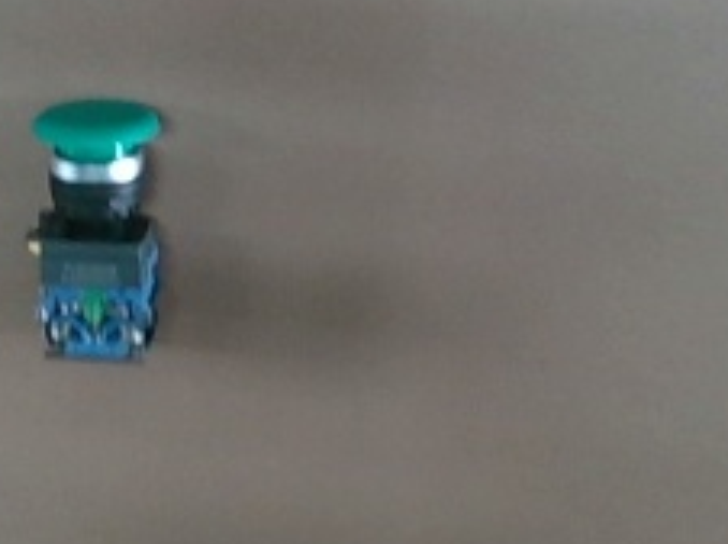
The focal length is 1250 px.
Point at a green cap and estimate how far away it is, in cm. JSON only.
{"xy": [91, 127], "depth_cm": 37.6}
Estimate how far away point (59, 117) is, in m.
0.382
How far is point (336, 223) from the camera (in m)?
0.409
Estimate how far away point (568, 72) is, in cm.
39.1
